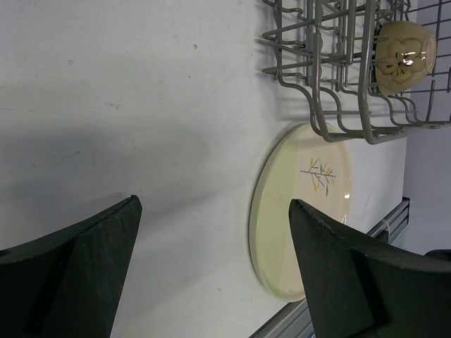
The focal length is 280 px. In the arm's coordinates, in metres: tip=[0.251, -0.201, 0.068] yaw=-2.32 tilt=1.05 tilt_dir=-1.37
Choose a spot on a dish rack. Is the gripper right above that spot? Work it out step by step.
Dish rack: pixel (306, 48)
Spot straight below the gripper: (157, 190)
Offset right in the image ≈ 0.167 m
Offset up in the image ≈ 0.131 m
Image right, in the arm's axes = (cos(yaw), sin(yaw)) = (cos(-2.32), sin(-2.32)) = (-0.681, -0.732)
Image up, in the arm's axes = (-sin(yaw), cos(yaw)) = (0.732, -0.681)
Move = offset right × image right + offset up × image up = 0.167 × (-0.681, -0.732) + 0.131 × (0.732, -0.681) = (-0.018, -0.211) m
Goal = tip + move = (0.251, -0.201) + (-0.018, -0.211) = (0.233, -0.412) m
Length of the move = √((-0.018)² + (-0.211)²) = 0.212 m
Lined up (within 0.02 m)? 0.212 ≥ 0.02, so no
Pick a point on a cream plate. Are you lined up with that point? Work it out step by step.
Cream plate: pixel (307, 168)
Spot straight below the gripper: (157, 190)
Offset right in the image ≈ 0.198 m
Offset up in the image ≈ 0.004 m
Image right, in the arm's axes = (cos(yaw), sin(yaw)) = (cos(-2.32), sin(-2.32)) = (-0.681, -0.732)
Image up, in the arm's axes = (-sin(yaw), cos(yaw)) = (0.732, -0.681)
Move = offset right × image right + offset up × image up = 0.198 × (-0.681, -0.732) + 0.004 × (0.732, -0.681) = (-0.132, -0.148) m
Goal = tip + move = (0.251, -0.201) + (-0.132, -0.148) = (0.119, -0.349) m
Length of the move = √((-0.132)² + (-0.148)²) = 0.198 m
Lined up (within 0.02 m)? 0.198 ≥ 0.02, so no
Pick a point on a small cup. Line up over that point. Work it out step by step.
Small cup: pixel (406, 48)
Spot straight below the gripper: (157, 190)
Offset right in the image ≈ 0.361 m
Offset up in the image ≈ 0.167 m
Image right, in the arm's axes = (cos(yaw), sin(yaw)) = (cos(-2.32), sin(-2.32)) = (-0.681, -0.732)
Image up, in the arm's axes = (-sin(yaw), cos(yaw)) = (0.732, -0.681)
Move = offset right × image right + offset up × image up = 0.361 × (-0.681, -0.732) + 0.167 × (0.732, -0.681) = (-0.124, -0.378) m
Goal = tip + move = (0.251, -0.201) + (-0.124, -0.378) = (0.127, -0.579) m
Length of the move = √((-0.124)² + (-0.378)²) = 0.398 m
Lined up already (within 0.02 m)? 0.398 ≥ 0.02, so no
